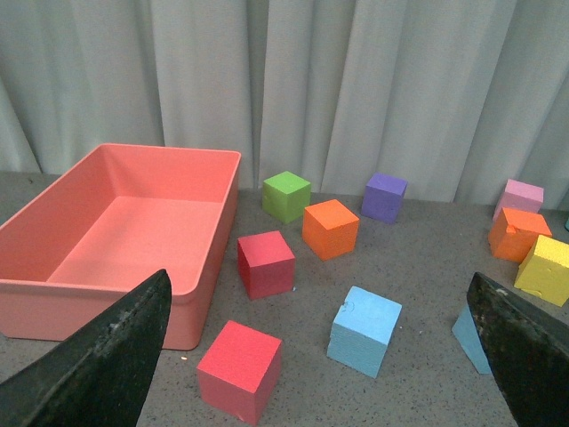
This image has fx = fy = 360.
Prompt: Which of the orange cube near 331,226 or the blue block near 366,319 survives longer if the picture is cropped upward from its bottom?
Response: the orange cube

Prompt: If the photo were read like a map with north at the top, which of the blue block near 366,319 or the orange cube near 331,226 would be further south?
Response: the blue block

